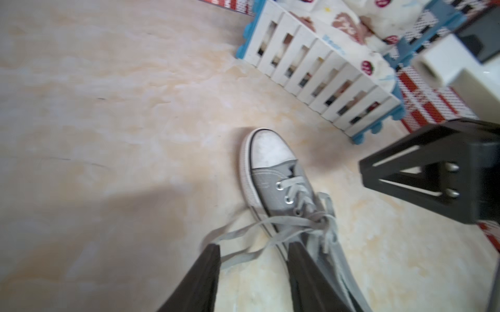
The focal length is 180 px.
Input: If someone viewed this photo upside down, would the white toe cap at (269, 150) look lower than the grey canvas sneaker to them?
(A) yes (B) no
Output: A
Input: Scanning this photo from bottom to top, which do you reach first, the white toe cap at (269, 150) or the grey canvas sneaker?
(A) the white toe cap (B) the grey canvas sneaker
Output: B
Input: If the gripper moves left in the camera's view, relative to the grey canvas sneaker is it heading away from it or toward it?
(A) toward it (B) away from it
Output: B
